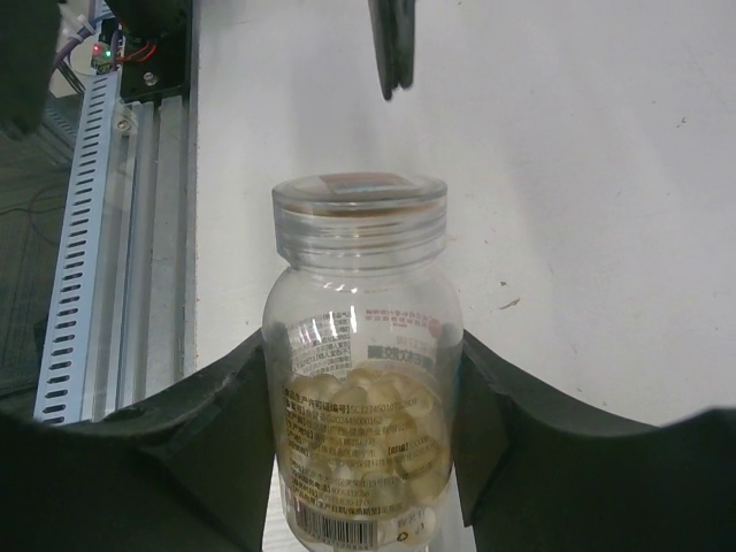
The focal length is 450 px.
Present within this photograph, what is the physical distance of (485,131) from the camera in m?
0.379

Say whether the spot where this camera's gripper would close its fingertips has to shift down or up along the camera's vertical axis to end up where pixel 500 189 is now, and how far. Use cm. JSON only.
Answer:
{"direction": "up", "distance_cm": 8.9}

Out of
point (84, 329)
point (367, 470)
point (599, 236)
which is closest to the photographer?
point (367, 470)

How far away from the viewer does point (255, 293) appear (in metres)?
0.345

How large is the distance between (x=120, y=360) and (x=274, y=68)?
1.000 ft

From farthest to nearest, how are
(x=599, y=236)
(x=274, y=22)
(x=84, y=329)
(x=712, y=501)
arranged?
(x=274, y=22) → (x=84, y=329) → (x=599, y=236) → (x=712, y=501)

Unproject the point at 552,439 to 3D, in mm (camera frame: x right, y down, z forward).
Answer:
(25, 22, 61)

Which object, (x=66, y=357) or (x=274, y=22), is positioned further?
(x=274, y=22)

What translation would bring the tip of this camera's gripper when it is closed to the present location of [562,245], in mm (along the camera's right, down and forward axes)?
(144, -43, 180)

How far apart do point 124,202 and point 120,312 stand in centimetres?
10.7

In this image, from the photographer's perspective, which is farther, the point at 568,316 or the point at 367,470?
the point at 568,316

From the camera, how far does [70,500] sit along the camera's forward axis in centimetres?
4.6

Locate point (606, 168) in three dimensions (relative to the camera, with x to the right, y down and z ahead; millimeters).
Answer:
(187, -87, 350)

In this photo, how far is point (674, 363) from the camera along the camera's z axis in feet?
0.941

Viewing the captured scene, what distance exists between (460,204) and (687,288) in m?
0.168

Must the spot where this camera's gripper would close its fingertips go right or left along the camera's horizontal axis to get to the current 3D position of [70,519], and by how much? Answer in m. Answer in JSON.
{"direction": "left", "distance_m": 0.030}

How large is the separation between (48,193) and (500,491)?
1.099m

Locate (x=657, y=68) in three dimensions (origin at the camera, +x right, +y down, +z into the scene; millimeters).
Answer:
(249, -182, 383)

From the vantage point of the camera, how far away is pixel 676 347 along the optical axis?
0.291 m

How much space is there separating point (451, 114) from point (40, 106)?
13.12 inches

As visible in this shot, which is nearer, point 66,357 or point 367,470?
point 367,470

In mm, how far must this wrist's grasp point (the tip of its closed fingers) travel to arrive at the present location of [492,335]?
183

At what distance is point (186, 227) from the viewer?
0.381 m

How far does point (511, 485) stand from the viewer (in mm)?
79

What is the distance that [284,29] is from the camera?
1.514 ft

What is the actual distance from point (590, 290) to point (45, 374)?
41.2 centimetres

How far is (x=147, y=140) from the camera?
1.405 ft
